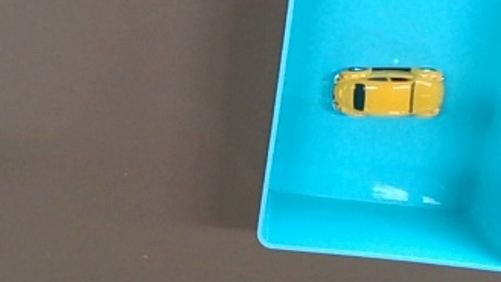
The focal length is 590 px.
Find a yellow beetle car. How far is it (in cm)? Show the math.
Position in the image: (367, 90)
Opposite edges: (334, 90), (443, 92)
Size in pixels = √((443 − 334)² + (92 − 90)²) = 109 px
Physical size ≈ 10.5 cm
Depth = focal length × physical size ÷ size in pixels = 590 × 10.5 ÷ 109 = 56.8 cm
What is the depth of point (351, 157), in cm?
60.6
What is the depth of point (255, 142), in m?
0.602
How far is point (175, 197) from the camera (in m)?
0.616
